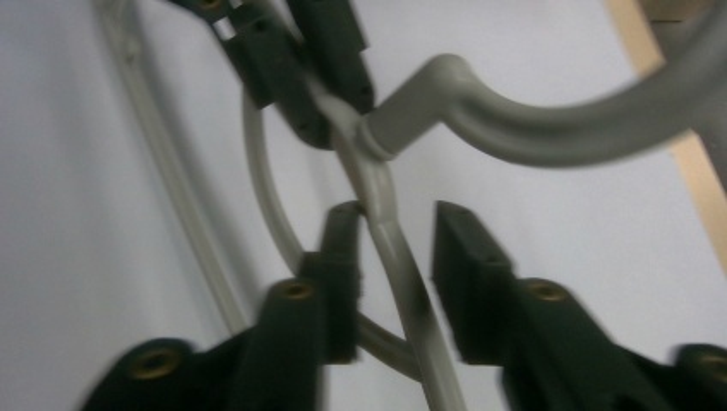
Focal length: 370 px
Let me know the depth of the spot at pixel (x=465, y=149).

It's about 10.1 in away.

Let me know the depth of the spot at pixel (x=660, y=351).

It's about 10.7 in away.

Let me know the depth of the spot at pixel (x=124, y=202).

It's about 7.0 in away.

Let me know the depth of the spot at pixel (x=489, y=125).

It's about 2.6 in away.

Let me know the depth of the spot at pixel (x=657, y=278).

It's about 11.4 in away.

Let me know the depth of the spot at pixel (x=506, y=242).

It's about 9.8 in away.

